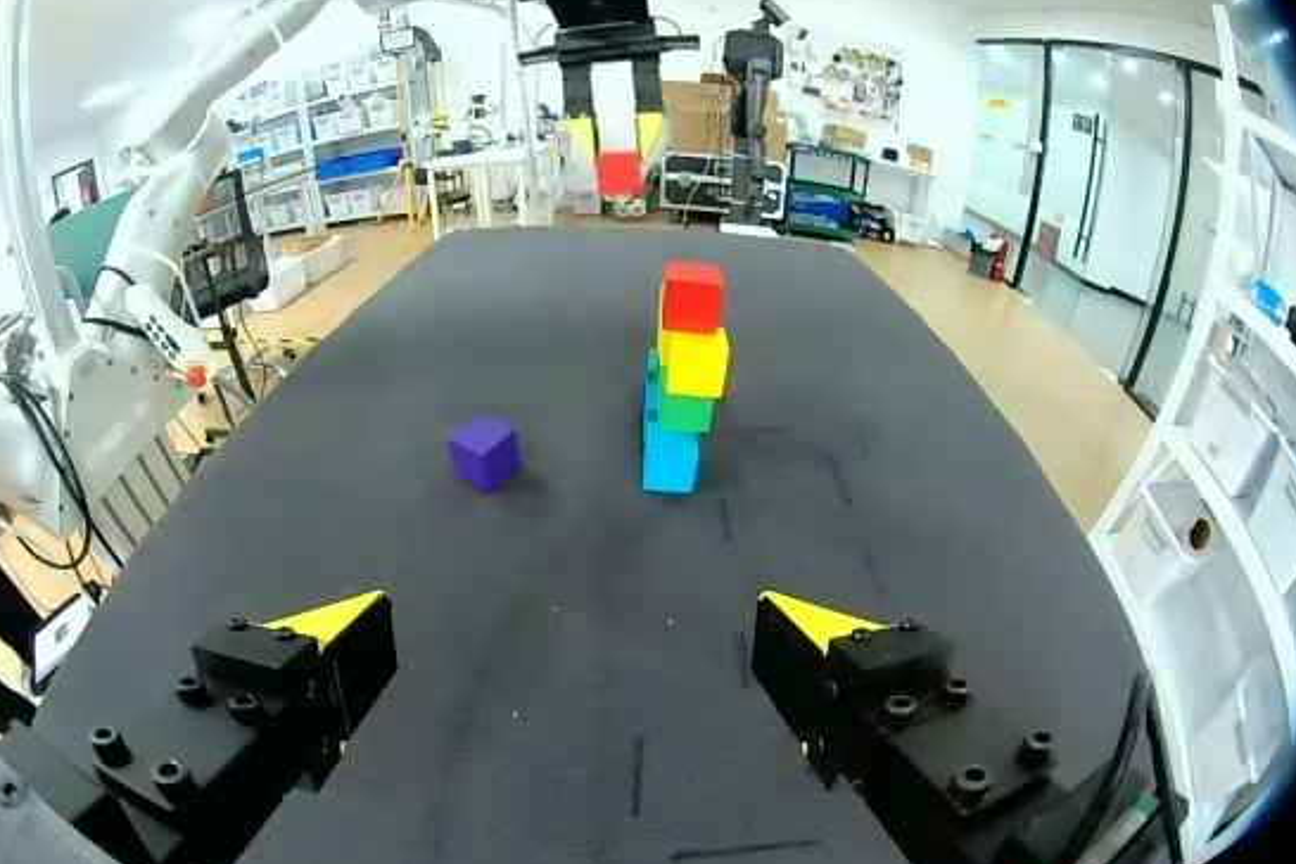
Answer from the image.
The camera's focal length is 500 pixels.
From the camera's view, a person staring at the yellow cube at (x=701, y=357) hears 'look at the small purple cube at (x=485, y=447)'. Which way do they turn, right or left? left
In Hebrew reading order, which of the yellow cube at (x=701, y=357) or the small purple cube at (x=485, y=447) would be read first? the yellow cube
